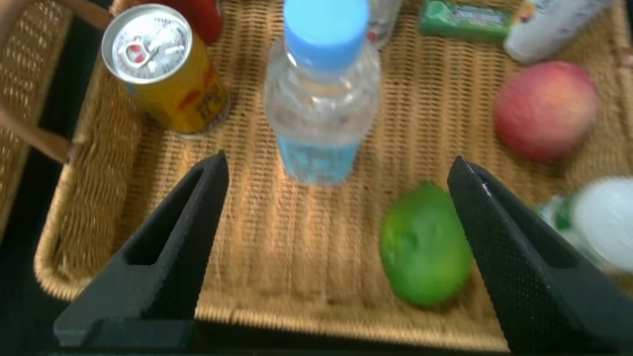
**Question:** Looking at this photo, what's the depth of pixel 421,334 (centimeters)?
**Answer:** 19.5cm

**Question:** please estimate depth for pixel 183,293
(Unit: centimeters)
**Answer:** 8.4cm

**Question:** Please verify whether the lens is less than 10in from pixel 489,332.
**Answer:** Yes

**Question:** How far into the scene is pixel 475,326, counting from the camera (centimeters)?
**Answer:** 21.2cm

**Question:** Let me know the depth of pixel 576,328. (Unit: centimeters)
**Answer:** 6.4cm

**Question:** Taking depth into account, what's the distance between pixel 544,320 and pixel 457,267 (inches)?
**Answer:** 5.6in

